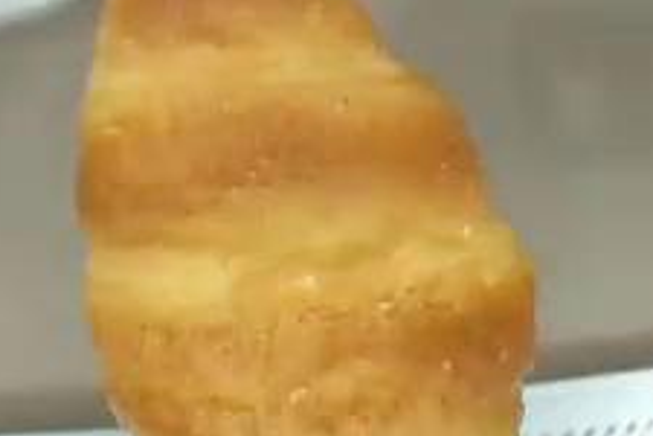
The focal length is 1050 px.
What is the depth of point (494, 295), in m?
0.108
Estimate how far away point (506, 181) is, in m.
0.314
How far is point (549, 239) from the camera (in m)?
0.323
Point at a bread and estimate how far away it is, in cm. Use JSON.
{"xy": [300, 370], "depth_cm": 10.1}
